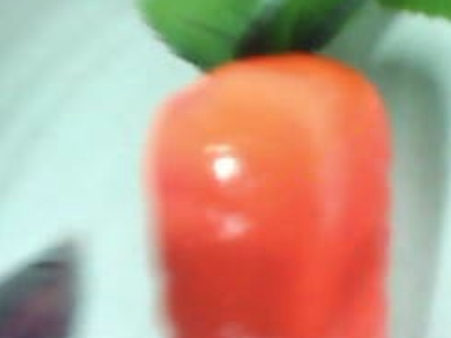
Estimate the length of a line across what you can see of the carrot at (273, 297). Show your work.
Real size ≈ 3.5 cm
Opposite edges: (163, 306), (387, 288)
Size in the image = √((387 - 163)² + (306 - 288)²) = 225 px
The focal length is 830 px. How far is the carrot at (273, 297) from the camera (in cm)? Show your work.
Depth = focal length · real size / size in the image = 830 · 3.5 / 225 = 12.9 cm
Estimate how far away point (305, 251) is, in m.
0.120
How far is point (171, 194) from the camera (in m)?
0.128
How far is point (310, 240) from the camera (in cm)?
12.0
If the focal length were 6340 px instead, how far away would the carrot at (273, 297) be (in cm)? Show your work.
Depth = focal length · real size / size in the image = 6340 · 3.5 / 225 = 98.6 cm
